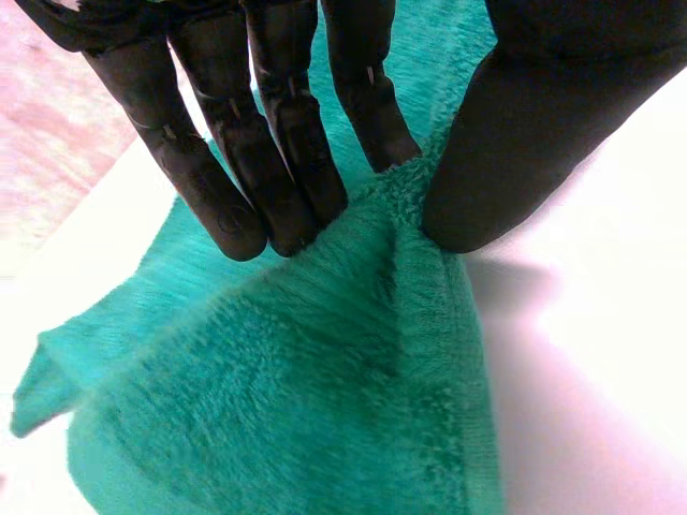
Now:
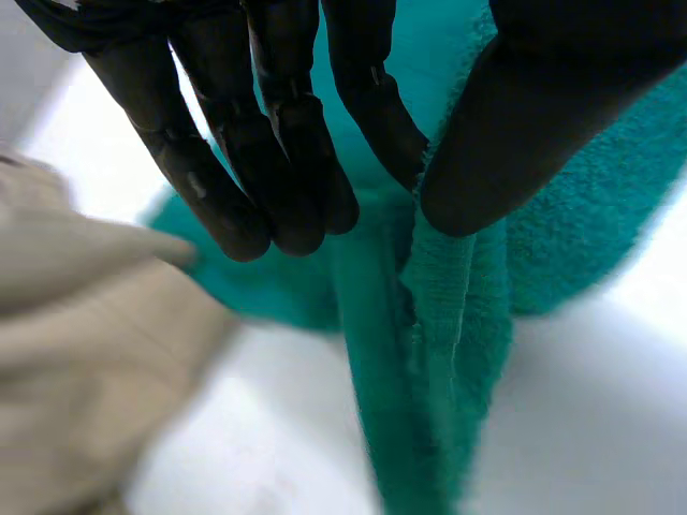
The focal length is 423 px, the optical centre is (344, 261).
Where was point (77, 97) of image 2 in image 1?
[25, 291]
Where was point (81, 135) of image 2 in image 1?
[7, 337]
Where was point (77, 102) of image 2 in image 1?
[22, 297]
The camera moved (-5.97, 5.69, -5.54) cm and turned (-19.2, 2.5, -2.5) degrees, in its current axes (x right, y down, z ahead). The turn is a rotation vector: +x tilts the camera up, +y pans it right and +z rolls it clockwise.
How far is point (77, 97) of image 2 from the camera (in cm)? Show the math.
In image 1: (25, 291)
Lens distortion: small
Corrected for the turn = (25, 291) rotated by (19.2, -2.5, 2.5) degrees = (-17, 129)
Disparity in x = -17 - 77 = -94 px
Pixels from centre = -17 - 344 = -361 px
Depth = (focal length * move right - pixels from centre * move ahead) / disparity = (423 * (-5.97) - (-361) * (-5.54)) / (-94) = (-2525.31 - 1999.94) / (-94) = -4525.25 / (-94) = 48.1 cm
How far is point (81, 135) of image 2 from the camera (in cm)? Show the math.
In image 1: (7, 337)
Lens distortion: small
Corrected for the turn = (7, 337) rotated by (19.2, -2.5, 2.5) degrees = (-25, 178)
Disparity in x = -25 - 81 = -106 px
Pixels from centre = -25 - 344 = -369 px
Depth = (focal length * move right - pixels from centre * move ahead) / disparity = (423 * (-5.97) - (-369) * (-5.54)) / (-106) = (-2525.31 - 2044.26) / (-106) = -4569.57 / (-106) = 43.1 cm
